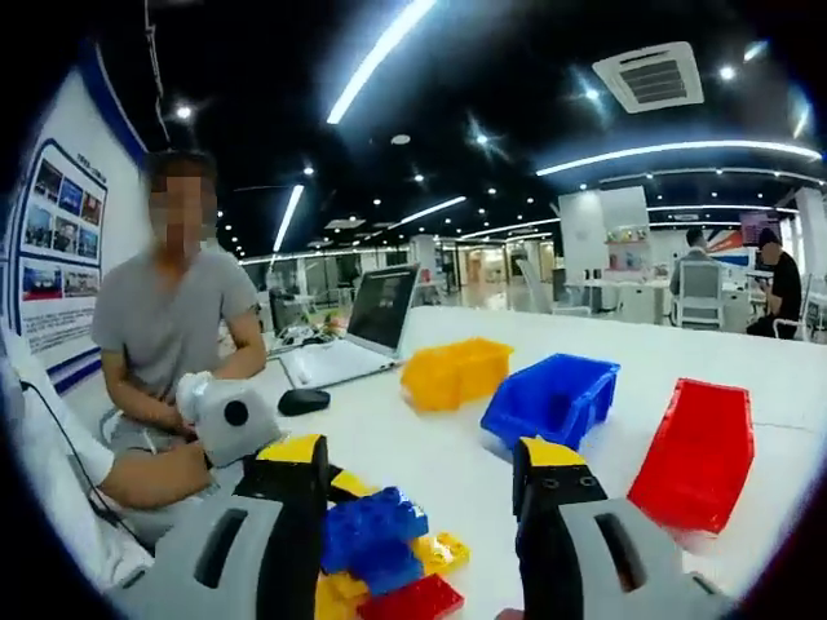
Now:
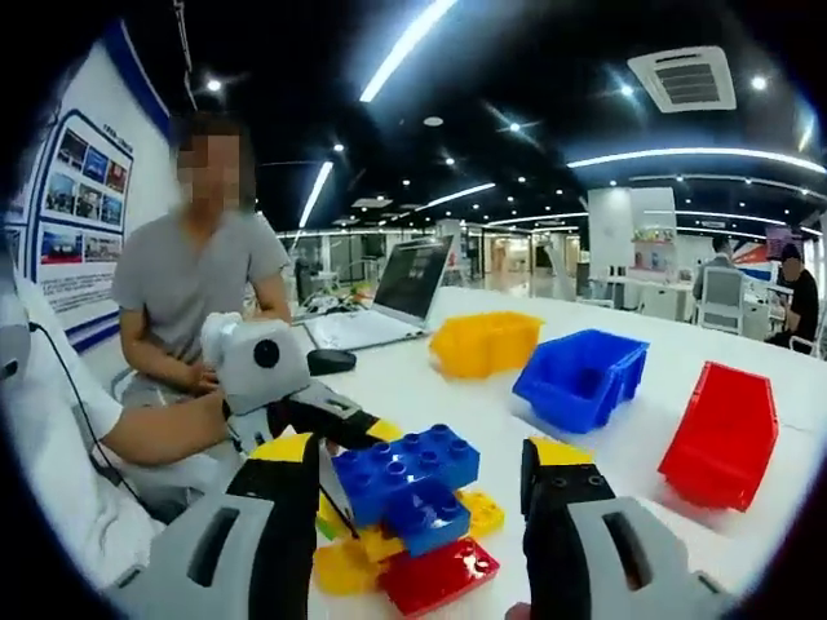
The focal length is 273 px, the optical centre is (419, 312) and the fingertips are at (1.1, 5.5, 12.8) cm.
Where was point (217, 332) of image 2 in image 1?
[191, 393]
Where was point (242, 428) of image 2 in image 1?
[222, 478]
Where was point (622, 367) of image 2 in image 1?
[588, 399]
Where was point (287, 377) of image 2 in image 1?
[257, 432]
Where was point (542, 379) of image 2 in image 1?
[510, 412]
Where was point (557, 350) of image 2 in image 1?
[525, 381]
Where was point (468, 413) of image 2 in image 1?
[438, 449]
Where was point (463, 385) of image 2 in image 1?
[435, 418]
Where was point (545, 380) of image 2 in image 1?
[514, 413]
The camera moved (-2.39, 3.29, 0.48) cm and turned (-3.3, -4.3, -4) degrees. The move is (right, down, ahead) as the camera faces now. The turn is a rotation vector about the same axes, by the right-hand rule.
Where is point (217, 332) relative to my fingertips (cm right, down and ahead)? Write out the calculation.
In image 1: (191, 393)
Lens distortion: too large to triangulate
Depth ≈ 16.8 cm
Right of the camera ≈ -15.5 cm
Down from the camera ≈ 1.6 cm
Offset = (right, down, depth) − fingertips = (-15.5, 1.6, 16.8) − (1.1, 5.5, 12.8) = (-16.6, -3.9, 4.0) cm
Between the fingers? no
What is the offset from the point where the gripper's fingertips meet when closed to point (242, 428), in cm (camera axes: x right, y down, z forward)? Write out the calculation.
In image 1: (222, 478)
Lens distortion: too large to triangulate
Depth ≈ 15.8 cm
Right of the camera ≈ -13.2 cm
Down from the camera ≈ 8.6 cm
Offset = (right, down, depth) − fingertips = (-13.2, 8.6, 15.8) − (1.1, 5.5, 12.8) = (-14.3, 3.1, 3.0) cm
Between the fingers? no
